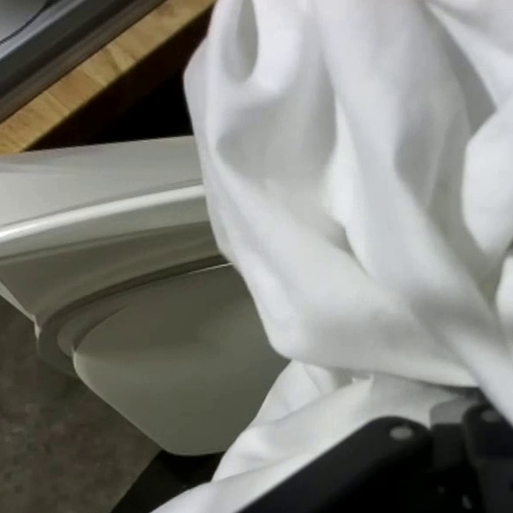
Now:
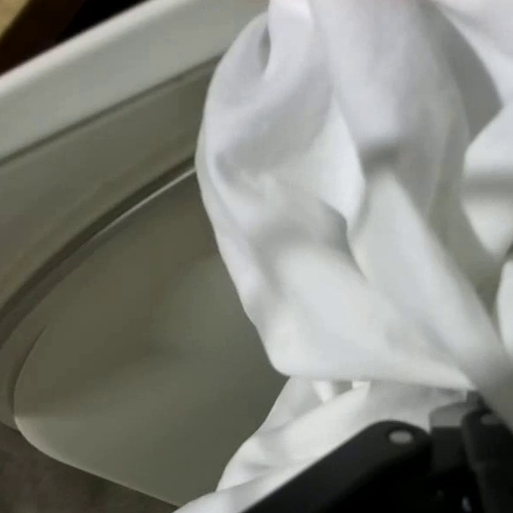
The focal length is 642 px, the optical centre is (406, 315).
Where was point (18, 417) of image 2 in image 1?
[77, 352]
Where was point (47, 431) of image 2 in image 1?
[96, 370]
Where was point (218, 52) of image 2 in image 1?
hidden
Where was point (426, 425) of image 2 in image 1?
moved
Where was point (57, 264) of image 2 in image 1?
[154, 275]
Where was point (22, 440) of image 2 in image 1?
[70, 367]
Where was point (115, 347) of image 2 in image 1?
[166, 331]
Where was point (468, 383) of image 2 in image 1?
moved
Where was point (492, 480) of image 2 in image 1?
on the gripper
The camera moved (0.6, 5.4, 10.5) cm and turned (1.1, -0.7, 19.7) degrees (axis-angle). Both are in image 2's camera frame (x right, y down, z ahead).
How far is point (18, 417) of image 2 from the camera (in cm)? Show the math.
In image 1: (77, 352)
Lens distortion: small
Without the rotation = (77, 352) rotated by (-1.1, 0.7, -19.7) degrees = (119, 471)
Parallax in x = 119 − 18 = 101 px
Pixels from centre = 119 − 406 = -287 px
Depth = (focal length × move right − pixels from centre × move ahead) ÷ parallax = (642 × 0.6 − (-287) × 10.5) ÷ 101 = (385.2 − (-3013.5)) ÷ 101 = 3398.7 ÷ 101 = 33.7 cm
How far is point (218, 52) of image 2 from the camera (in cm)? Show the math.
In image 1: hidden, so can't triangulate
Depth by eye ≈ 19.8 cm
